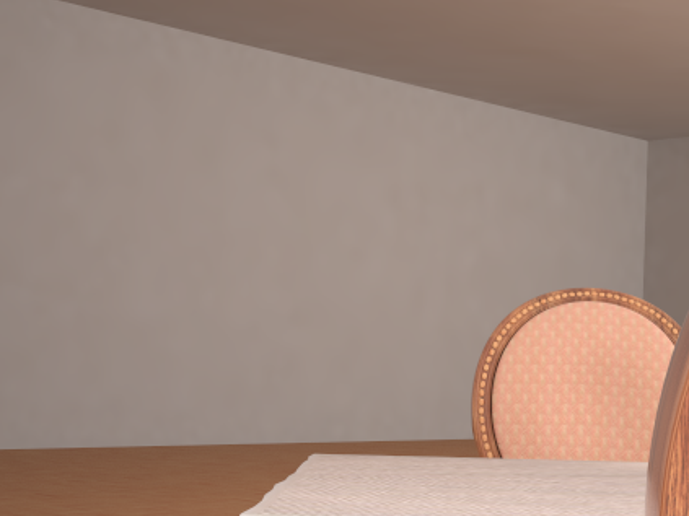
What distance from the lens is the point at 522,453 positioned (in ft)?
7.39

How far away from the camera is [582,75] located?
1554 cm

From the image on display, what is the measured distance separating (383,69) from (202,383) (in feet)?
13.0

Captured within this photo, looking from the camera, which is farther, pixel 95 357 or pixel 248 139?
pixel 248 139

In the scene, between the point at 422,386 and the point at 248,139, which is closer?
the point at 248,139

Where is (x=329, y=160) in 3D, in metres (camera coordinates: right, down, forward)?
(-0.14, -1.03, 15.61)

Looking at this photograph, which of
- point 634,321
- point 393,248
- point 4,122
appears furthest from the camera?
point 393,248

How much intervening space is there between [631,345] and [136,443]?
39.0ft

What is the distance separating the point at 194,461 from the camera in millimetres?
11846

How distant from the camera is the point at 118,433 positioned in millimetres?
13694

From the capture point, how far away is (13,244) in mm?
13080

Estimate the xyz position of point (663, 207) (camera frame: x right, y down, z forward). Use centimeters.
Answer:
(428, -69, 1924)

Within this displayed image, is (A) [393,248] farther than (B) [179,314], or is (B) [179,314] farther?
(A) [393,248]

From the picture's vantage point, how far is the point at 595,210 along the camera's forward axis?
18692mm

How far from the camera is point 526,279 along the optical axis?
698 inches

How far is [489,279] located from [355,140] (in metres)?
2.60

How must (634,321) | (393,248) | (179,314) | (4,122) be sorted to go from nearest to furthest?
(634,321) → (4,122) → (179,314) → (393,248)

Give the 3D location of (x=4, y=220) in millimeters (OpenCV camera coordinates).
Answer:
(-2933, -304, 13030)

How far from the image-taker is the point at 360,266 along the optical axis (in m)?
15.9

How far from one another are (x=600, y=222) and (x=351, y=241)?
14.5 ft

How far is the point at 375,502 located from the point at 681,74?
14.6 metres

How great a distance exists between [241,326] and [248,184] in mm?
1427

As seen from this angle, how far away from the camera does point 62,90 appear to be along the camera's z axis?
1349 cm
